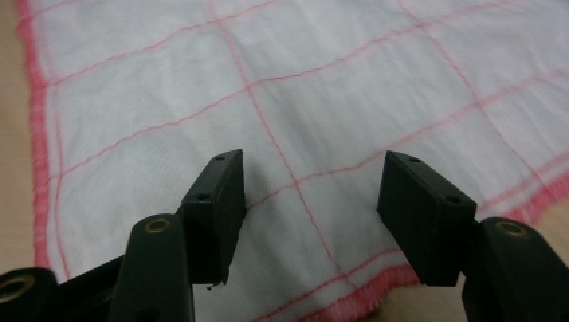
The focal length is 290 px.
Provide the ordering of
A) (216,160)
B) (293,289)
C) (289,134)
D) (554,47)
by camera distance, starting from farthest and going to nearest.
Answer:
(554,47), (289,134), (293,289), (216,160)

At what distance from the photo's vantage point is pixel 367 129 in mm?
141

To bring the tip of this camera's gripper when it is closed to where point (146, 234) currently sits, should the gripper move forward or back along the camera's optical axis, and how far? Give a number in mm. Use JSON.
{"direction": "back", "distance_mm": 49}

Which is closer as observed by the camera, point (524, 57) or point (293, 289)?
point (293, 289)

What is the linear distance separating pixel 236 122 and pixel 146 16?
9.1 cm

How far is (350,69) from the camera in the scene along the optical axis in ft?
0.506

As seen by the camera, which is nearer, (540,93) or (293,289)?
(293,289)

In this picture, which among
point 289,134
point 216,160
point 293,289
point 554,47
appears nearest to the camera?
point 216,160

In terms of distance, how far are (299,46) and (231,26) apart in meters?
0.041

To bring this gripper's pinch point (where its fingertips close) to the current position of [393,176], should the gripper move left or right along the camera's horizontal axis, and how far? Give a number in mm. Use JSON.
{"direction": "right", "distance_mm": 25}

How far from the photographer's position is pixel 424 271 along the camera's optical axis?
0.074 m

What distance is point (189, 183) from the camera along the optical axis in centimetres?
12.7

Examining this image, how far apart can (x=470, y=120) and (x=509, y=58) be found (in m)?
0.050

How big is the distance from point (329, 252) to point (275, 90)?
0.081m

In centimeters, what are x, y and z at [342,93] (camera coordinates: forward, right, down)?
(14.9, 3.0, -3.4)

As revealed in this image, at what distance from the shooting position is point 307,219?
0.121 metres

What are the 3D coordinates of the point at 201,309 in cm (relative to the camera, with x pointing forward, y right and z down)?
(10.4, -2.9, 5.3)

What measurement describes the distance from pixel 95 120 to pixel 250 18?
0.099m

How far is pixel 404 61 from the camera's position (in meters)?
0.156

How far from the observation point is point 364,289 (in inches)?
4.47

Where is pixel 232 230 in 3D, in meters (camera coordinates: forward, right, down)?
(0.085, -0.015, 0.020)

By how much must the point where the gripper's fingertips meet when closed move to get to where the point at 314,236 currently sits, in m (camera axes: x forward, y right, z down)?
(0.006, 0.004, 0.024)

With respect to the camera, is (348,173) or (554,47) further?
(554,47)

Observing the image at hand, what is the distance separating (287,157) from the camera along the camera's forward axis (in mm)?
132

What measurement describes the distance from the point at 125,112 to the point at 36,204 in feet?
0.178

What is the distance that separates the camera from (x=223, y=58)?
0.156m

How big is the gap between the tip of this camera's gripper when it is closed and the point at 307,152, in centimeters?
2.5
